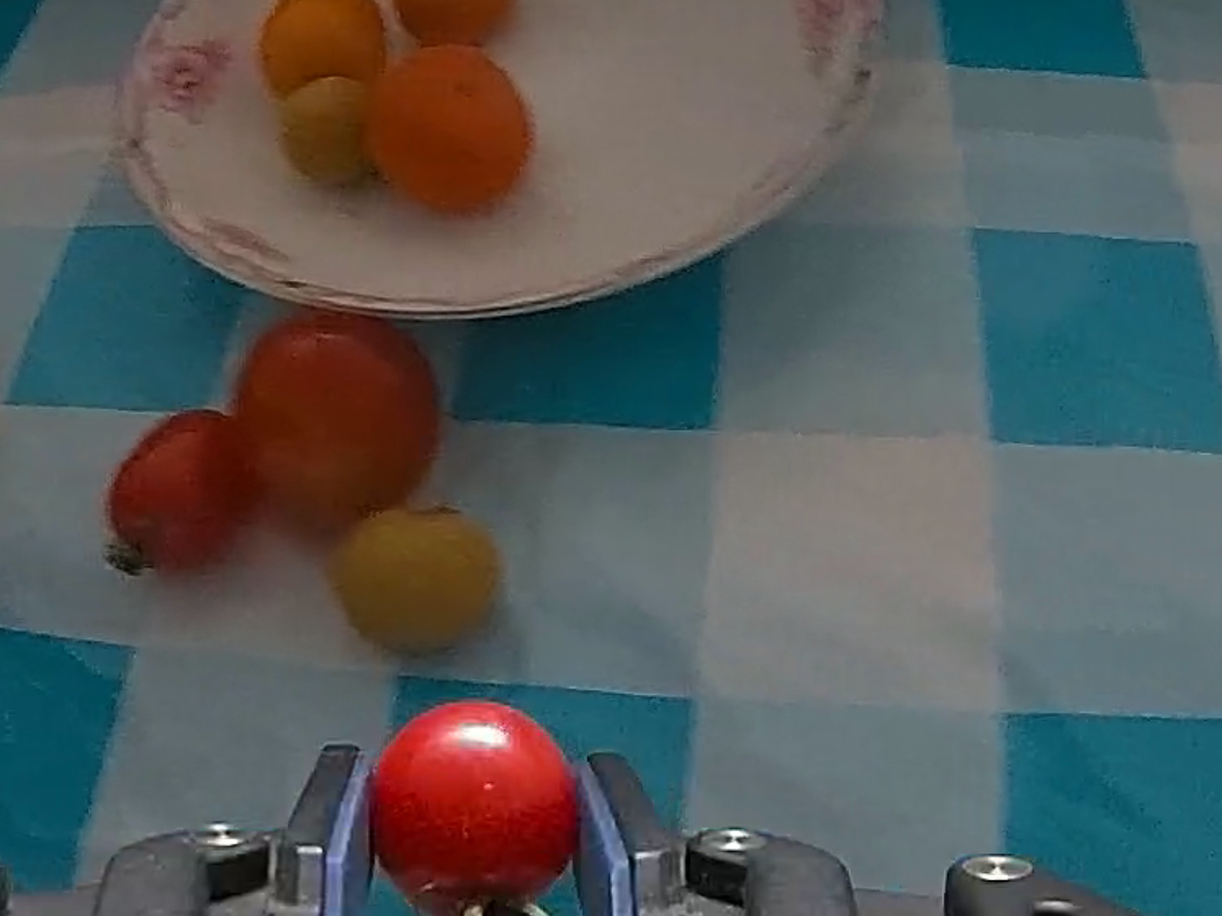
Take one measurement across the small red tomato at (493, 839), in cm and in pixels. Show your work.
Real span ≈ 2.4 cm
Edges: (413, 905), (573, 775)
Span in pixels = √((573 - 413)² + (905 - 775)²) = 206 px
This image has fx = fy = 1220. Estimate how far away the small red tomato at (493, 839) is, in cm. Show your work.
Depth = focal length · real span / span in pixels = 1220 · 2.4 / 206 = 14.2 cm
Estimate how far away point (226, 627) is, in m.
0.242
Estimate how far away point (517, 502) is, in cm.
24.4
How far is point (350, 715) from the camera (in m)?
0.228
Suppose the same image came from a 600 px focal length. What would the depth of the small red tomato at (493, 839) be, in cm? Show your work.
Depth = focal length · real span / span in pixels = 600 · 2.4 / 206 = 7.0 cm
